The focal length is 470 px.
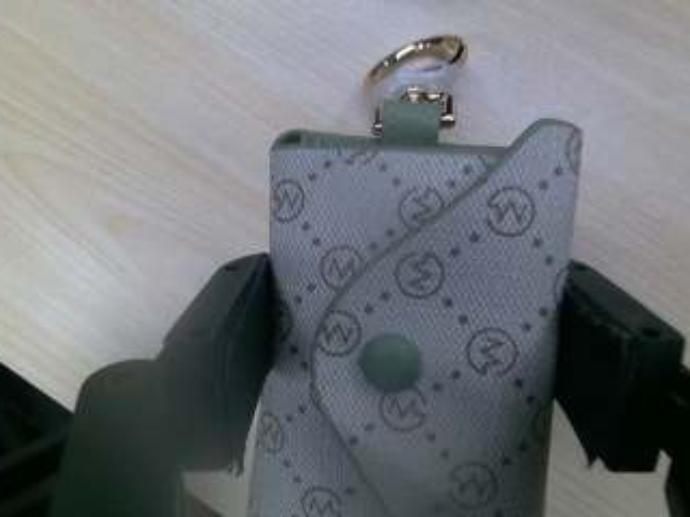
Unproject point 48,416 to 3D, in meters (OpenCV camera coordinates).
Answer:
(-0.148, 0.079, 0.237)

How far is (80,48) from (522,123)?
0.462 ft

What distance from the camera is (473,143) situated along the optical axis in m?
0.137

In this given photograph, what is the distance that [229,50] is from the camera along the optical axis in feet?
0.473

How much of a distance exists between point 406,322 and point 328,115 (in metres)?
0.090

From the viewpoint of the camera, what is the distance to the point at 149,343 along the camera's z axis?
165 millimetres

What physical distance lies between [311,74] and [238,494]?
0.147m

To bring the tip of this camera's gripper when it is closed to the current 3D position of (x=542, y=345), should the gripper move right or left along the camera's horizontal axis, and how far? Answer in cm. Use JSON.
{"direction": "right", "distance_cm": 1.9}

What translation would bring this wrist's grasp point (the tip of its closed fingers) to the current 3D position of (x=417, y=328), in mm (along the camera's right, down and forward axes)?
(-1, 4, -41)

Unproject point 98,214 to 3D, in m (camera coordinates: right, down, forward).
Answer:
(-0.084, -0.015, 0.161)

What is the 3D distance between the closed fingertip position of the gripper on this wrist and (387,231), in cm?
3.9

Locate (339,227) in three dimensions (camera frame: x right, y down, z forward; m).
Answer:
(-0.001, -0.005, 0.076)

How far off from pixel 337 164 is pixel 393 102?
0.017 meters

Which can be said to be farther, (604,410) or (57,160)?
(57,160)

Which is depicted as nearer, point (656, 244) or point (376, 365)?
point (376, 365)

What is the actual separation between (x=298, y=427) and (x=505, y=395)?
35mm

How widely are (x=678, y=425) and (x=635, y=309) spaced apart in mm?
18

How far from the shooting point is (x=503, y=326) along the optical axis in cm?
7.0

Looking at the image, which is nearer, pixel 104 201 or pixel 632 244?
pixel 632 244

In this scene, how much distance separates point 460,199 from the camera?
6.9cm

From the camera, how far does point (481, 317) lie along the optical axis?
7.0 cm

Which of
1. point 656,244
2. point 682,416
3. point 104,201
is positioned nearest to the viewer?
point 682,416

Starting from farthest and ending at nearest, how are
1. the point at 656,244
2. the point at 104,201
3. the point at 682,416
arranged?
the point at 104,201 > the point at 656,244 > the point at 682,416

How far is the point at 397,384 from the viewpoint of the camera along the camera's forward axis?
0.234 ft

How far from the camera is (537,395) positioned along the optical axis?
72mm

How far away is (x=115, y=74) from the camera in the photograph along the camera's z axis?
15.2 centimetres

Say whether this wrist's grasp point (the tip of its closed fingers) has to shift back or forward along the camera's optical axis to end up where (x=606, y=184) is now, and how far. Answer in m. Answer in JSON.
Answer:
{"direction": "forward", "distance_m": 0.020}
